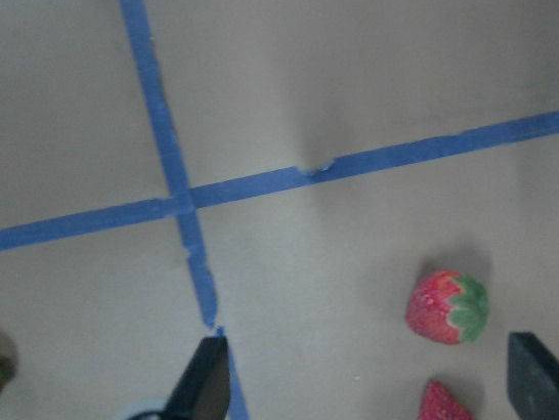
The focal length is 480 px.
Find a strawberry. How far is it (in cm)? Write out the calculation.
Position in the image: (446, 312)
Opposite edges: (412, 297), (486, 316)
Apparent size = sqrt((486 - 412)^2 + (316 - 297)^2) = 76 px
Physical size: about 3.1 cm
Depth = focal length * physical size / apparent size = 480 * 3.1 / 76 = 19.6 cm
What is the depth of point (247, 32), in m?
0.201
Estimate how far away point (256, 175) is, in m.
0.213
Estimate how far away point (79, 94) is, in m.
0.205
